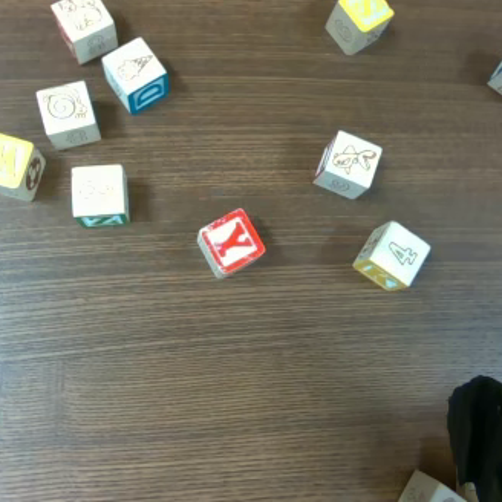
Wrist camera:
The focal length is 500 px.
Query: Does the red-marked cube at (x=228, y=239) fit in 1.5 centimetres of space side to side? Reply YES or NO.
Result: NO
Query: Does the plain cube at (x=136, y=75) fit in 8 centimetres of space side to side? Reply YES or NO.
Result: YES
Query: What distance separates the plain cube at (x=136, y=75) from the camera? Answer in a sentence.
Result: From where the picture was taken, the plain cube at (x=136, y=75) is about 30.9 centimetres away.
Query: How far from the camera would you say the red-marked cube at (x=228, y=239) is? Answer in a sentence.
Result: Seen from the camera, the red-marked cube at (x=228, y=239) lies at a depth of 29.1 centimetres.
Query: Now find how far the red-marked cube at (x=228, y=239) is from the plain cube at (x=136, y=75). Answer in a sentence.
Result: Measured point to point, the plain cube at (x=136, y=75) and the red-marked cube at (x=228, y=239) are 11.8 centimetres apart.
